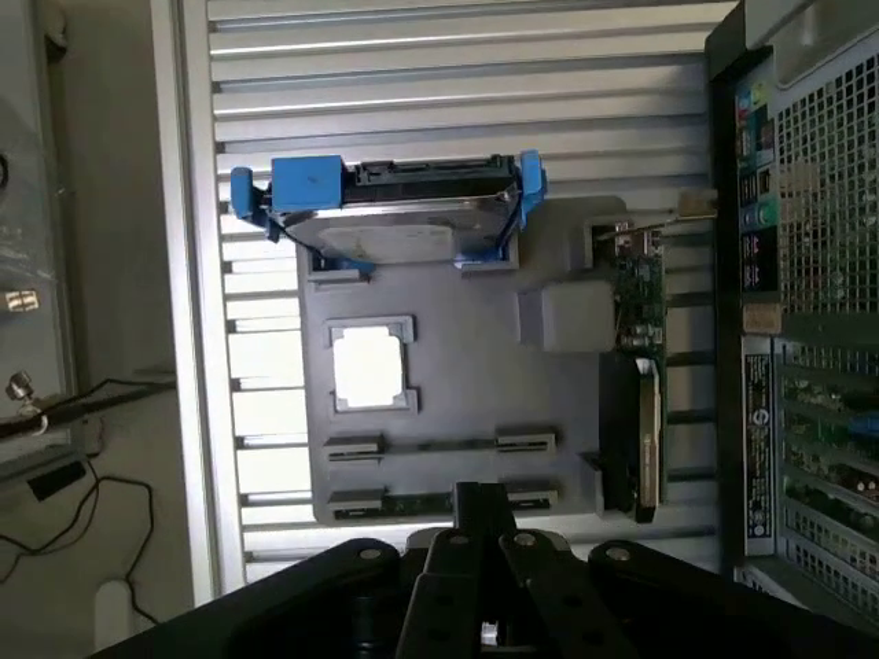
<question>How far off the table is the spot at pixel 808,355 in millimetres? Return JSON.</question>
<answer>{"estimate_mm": 51}</answer>
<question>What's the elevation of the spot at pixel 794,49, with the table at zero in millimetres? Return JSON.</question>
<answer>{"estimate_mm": 77}</answer>
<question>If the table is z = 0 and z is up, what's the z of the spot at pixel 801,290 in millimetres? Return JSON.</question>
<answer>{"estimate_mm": 77}</answer>
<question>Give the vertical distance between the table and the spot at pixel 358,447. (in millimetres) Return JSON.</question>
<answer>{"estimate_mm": 31}</answer>
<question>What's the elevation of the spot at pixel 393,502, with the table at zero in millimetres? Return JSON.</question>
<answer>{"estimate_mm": 18}</answer>
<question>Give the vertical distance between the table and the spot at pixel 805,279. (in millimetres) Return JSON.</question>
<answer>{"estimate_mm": 82}</answer>
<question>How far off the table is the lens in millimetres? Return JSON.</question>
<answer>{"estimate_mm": 364}</answer>
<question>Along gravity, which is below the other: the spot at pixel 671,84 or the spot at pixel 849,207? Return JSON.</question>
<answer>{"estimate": "spot at pixel 671,84"}</answer>
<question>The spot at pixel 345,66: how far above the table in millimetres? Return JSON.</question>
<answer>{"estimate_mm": 0}</answer>
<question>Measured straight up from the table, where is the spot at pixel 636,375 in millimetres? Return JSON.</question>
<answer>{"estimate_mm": 80}</answer>
